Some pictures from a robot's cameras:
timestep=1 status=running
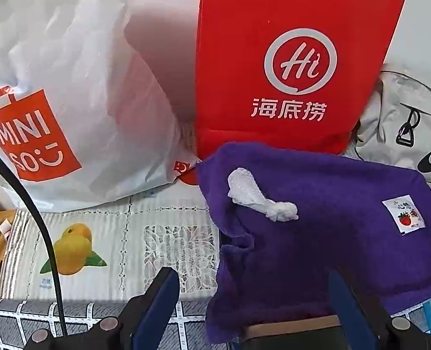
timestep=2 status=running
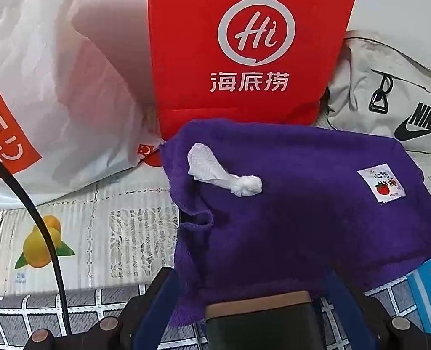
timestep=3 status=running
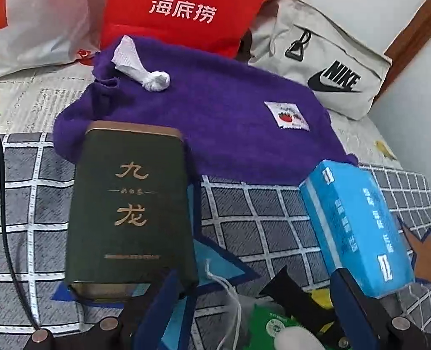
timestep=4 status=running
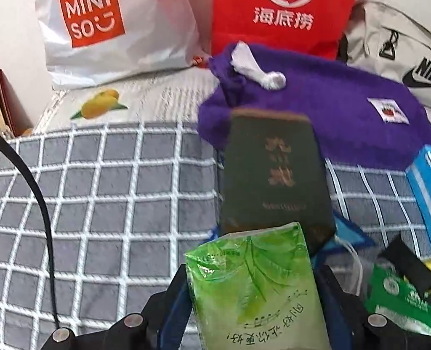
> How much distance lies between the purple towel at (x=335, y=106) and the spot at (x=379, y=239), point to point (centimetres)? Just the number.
21.2
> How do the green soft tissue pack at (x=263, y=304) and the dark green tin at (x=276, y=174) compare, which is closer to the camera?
green soft tissue pack
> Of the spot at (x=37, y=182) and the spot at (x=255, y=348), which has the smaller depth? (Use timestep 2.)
spot at (x=255, y=348)
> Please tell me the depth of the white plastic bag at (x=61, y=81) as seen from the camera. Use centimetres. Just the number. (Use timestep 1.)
15.8
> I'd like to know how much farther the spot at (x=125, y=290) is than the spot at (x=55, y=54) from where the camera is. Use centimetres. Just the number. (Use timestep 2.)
4.9
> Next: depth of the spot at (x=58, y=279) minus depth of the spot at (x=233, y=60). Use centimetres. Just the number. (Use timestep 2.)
-5.8
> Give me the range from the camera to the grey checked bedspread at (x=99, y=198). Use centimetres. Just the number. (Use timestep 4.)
23.6
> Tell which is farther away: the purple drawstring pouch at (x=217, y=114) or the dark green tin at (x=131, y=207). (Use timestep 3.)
purple drawstring pouch
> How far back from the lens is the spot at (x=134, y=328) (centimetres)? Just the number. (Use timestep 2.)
7.1
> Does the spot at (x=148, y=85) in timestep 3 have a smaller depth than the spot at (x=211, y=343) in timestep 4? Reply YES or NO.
NO.
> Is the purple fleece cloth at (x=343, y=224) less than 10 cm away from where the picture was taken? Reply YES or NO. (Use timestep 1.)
NO.
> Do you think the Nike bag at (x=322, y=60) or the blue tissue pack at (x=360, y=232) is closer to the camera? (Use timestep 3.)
blue tissue pack
